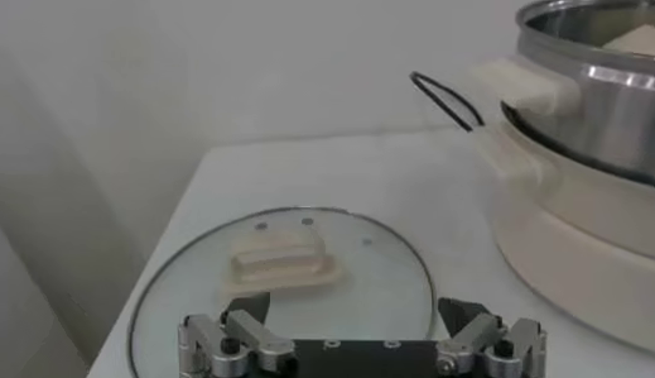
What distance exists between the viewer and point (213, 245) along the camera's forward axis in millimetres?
464

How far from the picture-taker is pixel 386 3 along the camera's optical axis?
57.2cm

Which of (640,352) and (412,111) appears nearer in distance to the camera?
(640,352)

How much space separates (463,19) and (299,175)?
316 millimetres

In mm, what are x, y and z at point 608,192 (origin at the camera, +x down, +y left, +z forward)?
(3, -197, 286)

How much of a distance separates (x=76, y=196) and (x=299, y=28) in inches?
19.40

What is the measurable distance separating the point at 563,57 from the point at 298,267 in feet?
0.877

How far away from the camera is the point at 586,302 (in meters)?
0.334

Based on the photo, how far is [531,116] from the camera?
0.336m

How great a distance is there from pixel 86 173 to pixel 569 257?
0.724 metres

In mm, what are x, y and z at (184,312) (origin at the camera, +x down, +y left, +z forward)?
(116, 134, 387)

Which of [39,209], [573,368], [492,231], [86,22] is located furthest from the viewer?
[39,209]

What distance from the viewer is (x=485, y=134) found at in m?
0.371

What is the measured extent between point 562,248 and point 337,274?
0.191m

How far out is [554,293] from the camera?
14.04 inches

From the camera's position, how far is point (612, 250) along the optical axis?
304mm

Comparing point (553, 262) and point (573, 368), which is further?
point (553, 262)

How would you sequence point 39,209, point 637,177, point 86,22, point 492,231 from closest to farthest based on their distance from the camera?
point 637,177 → point 492,231 → point 86,22 → point 39,209

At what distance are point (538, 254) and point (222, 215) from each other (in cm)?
35.7

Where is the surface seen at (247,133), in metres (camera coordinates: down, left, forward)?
(-0.089, 0.129, 0.676)

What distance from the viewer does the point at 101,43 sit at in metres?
0.603

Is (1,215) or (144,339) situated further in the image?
(1,215)

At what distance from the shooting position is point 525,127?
0.342 meters
